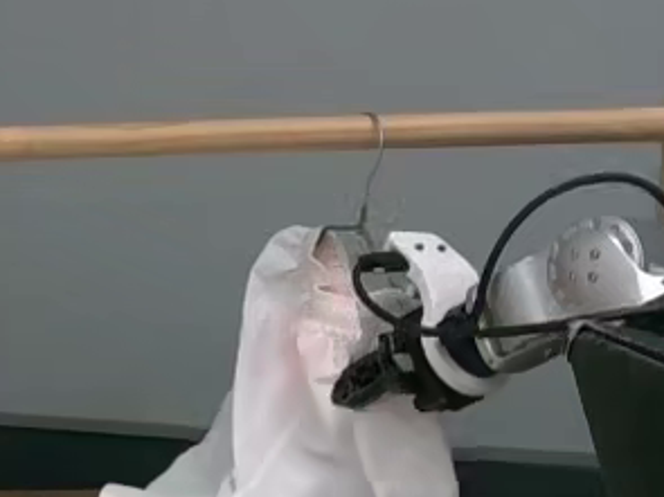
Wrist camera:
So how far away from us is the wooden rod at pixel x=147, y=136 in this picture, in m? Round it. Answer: Approximately 0.65 metres.
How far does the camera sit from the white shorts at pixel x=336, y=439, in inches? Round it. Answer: Looks like 26 inches.
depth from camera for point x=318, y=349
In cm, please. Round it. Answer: 65 centimetres from the camera.
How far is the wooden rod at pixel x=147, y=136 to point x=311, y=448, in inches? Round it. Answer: About 10 inches apart.
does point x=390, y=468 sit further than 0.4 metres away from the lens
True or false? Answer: true
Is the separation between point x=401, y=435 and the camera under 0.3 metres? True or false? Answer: false
